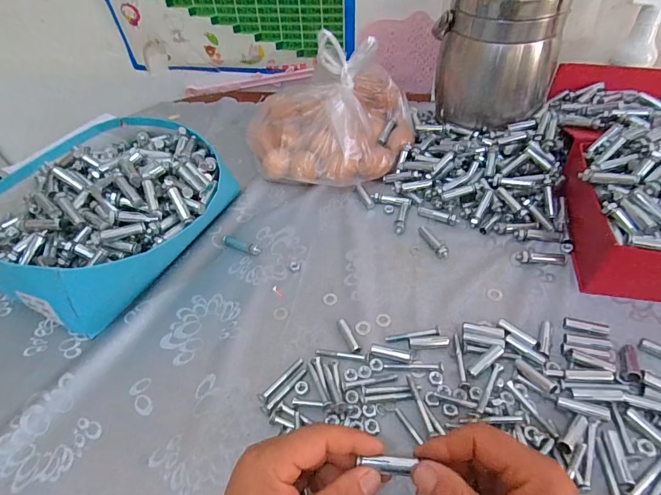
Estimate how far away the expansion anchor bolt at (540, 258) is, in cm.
45.9
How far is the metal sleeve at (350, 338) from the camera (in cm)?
40.8
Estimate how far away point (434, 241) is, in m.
0.480
